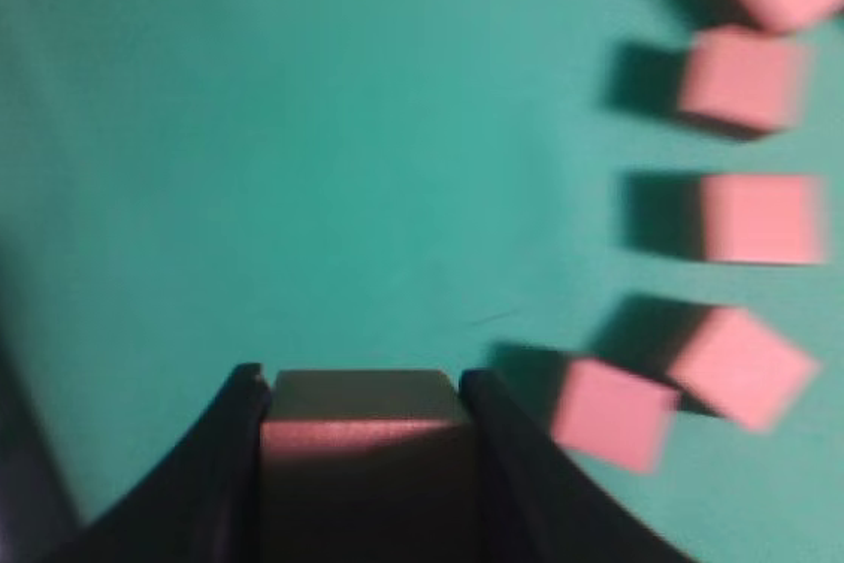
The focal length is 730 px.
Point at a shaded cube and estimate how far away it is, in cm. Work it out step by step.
Location: (368, 451)
Edges: (262, 480), (475, 480)
Apparent size = 475 - 262 = 213 px
Physical size: about 2.9 cm
Distance = focal length * physical size / apparent size = 730 * 2.9 / 213 = 9.9 cm
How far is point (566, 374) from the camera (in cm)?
26.7
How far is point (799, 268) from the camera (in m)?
0.266
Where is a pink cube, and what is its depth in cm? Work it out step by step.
Location: (613, 417)
Edges: (597, 458), (628, 373)
Apparent size = sqrt((628 - 597)^2 + (458 - 373)^2) = 90 px
Physical size: about 3.1 cm
Distance = focal length * physical size / apparent size = 730 * 3.1 / 90 = 25.1 cm
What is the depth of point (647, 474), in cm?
26.5
